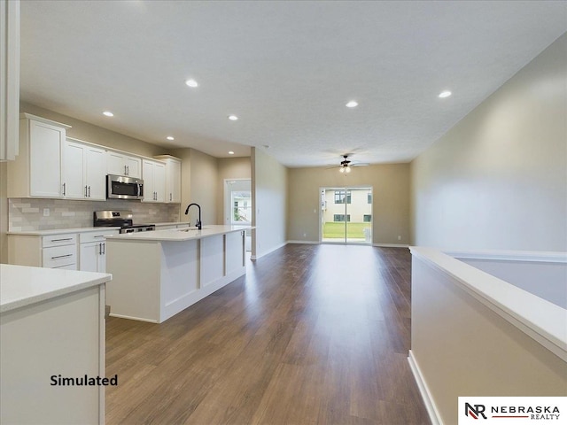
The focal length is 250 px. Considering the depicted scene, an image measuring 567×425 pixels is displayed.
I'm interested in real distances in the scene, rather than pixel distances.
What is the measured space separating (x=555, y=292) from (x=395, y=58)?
230cm

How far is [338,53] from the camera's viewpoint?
7.64ft

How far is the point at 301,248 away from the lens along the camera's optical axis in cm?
785

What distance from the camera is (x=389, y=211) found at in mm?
8297

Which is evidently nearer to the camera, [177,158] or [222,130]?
[222,130]

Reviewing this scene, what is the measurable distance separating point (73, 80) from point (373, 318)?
4.39m

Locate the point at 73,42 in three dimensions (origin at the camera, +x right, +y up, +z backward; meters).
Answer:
(-1.88, 1.52, -2.20)

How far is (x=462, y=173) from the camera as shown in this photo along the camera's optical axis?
13.1ft

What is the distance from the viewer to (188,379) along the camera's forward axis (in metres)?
1.78

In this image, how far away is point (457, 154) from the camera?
4219 millimetres

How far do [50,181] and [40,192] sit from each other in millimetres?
227

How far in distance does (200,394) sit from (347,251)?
611 cm

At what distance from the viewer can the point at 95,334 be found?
110 centimetres

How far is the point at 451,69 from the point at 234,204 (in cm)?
614

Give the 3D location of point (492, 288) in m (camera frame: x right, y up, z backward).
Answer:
(0.82, -0.30, -0.96)

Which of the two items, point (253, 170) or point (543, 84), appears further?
point (253, 170)

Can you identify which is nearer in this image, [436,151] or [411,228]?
[436,151]

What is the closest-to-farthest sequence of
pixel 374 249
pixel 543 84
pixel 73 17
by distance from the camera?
1. pixel 73 17
2. pixel 543 84
3. pixel 374 249

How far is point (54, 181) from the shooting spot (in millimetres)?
3633

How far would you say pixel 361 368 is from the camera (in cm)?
191

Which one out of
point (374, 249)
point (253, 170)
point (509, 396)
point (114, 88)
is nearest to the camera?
point (509, 396)

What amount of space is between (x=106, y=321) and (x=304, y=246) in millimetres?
6142

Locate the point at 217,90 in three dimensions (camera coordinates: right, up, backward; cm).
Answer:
(-83, 153, -309)
